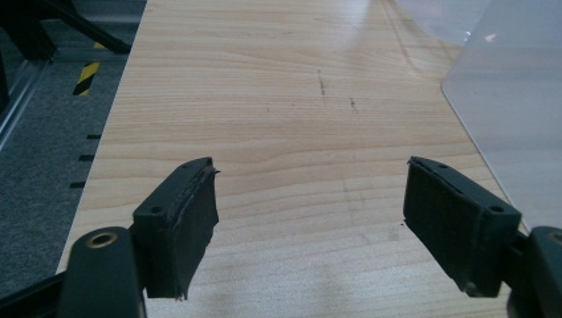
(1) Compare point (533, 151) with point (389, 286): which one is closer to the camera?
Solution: point (389, 286)
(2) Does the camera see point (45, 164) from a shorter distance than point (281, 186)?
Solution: No.
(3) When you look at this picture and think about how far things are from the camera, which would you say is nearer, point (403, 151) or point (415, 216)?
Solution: point (415, 216)
